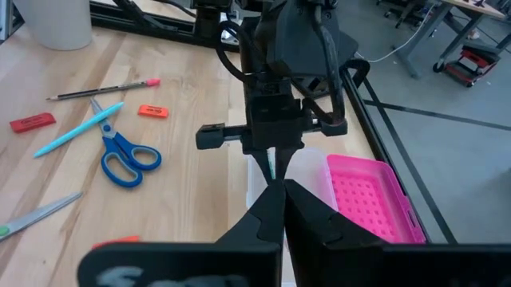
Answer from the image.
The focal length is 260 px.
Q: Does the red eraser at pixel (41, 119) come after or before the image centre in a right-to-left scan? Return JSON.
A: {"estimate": "after"}
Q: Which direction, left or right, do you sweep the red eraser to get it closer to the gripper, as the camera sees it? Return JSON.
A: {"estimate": "right"}
